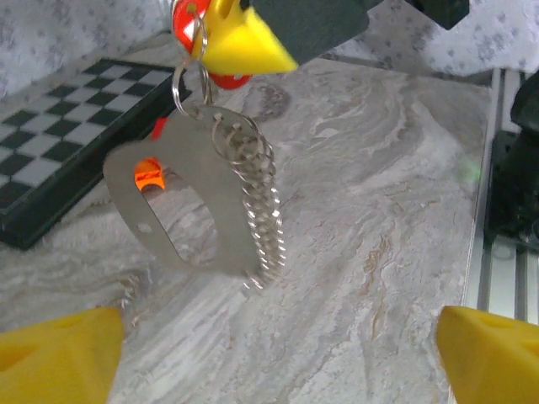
Q: Along the direction of approach, how far does the chessboard at (x=56, y=140) lie ahead of the tips?
[a] 0.34 metres
[b] 0.20 metres
A: [a]
Q: For alignment with the chessboard at (x=56, y=140), is a rightward move of the end effector required?
[a] No
[b] Yes
A: [a]
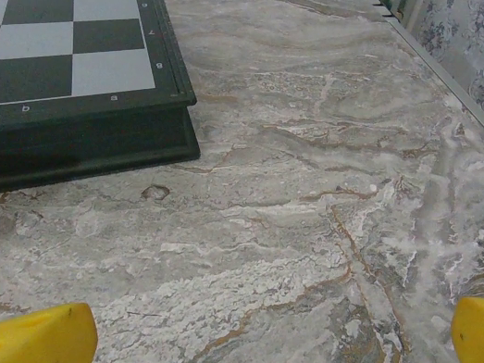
Q: Along the direction of approach, how far does the chessboard at (x=82, y=91) lie ahead of the tips?
[a] 0.12 metres
[b] 0.05 metres
[c] 0.25 metres
[d] 0.03 metres
A: [a]
Q: For alignment with the chessboard at (x=82, y=91), is a rightward move of the end effector required?
[a] Yes
[b] No
A: [b]
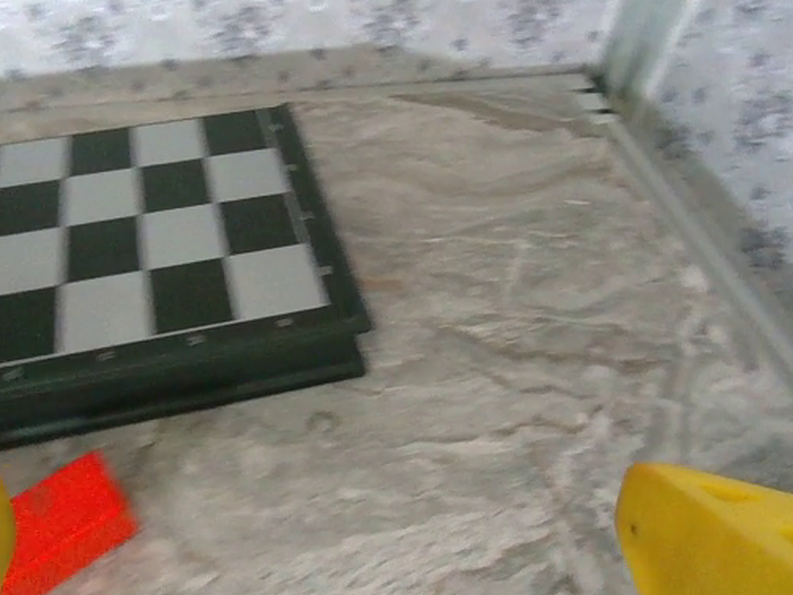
Q: Along the direction of approach, how far does the red block at (x=73, y=516) lie ahead of the tips?
[a] 0.10 metres
[b] 0.06 metres
A: [a]
Q: For alignment with the red block at (x=73, y=516), is a rightward move of the end effector required?
[a] Yes
[b] No
A: [b]
